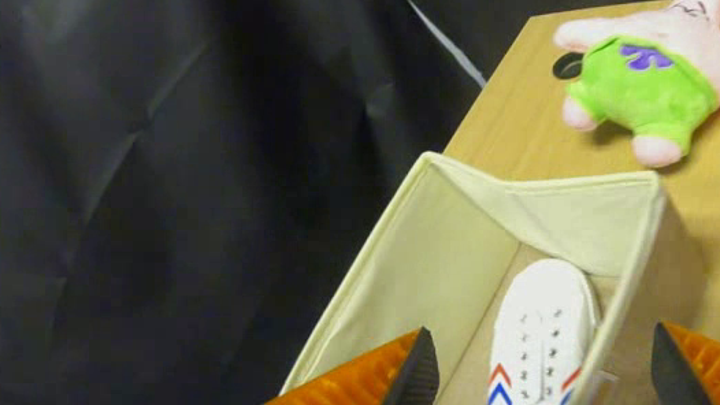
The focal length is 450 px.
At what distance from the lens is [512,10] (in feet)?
2.657

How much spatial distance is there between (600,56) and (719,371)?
357 millimetres

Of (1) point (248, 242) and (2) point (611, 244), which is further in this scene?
(1) point (248, 242)

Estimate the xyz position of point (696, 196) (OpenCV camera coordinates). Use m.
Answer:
(0.288, 0.001, 0.312)

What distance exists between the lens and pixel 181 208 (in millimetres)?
838

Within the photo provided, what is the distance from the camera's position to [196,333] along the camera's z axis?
87.4 centimetres

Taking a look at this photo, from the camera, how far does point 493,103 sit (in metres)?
0.652

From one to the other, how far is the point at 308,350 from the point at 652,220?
248 mm

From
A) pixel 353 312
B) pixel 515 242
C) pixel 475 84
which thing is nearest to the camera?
pixel 353 312

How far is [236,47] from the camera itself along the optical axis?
2.628ft

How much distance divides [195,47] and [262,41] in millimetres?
138

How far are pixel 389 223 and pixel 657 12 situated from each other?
34.2cm

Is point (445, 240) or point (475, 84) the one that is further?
point (475, 84)

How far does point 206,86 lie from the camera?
80.0cm

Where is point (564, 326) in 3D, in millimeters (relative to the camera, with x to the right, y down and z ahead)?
(143, 110, 299)

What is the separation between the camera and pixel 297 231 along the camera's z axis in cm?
94.1

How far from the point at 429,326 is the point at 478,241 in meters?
0.096

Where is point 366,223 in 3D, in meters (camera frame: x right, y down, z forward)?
(0.012, 0.054, 1.010)

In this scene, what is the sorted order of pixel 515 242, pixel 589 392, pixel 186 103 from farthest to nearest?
pixel 186 103 > pixel 515 242 > pixel 589 392

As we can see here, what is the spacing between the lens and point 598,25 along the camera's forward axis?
0.359 m

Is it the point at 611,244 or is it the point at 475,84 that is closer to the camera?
the point at 611,244

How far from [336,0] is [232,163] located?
0.419 metres

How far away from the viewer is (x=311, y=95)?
0.894 m
